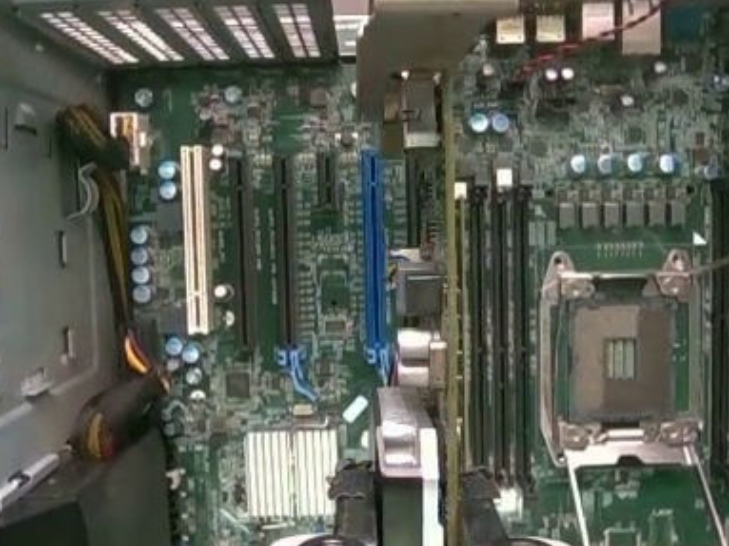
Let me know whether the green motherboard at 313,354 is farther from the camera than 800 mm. no
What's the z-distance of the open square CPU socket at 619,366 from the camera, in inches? 13.9 in
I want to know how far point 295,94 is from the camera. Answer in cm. 34.8 cm
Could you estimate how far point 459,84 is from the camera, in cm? 34.6 cm
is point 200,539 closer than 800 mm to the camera yes
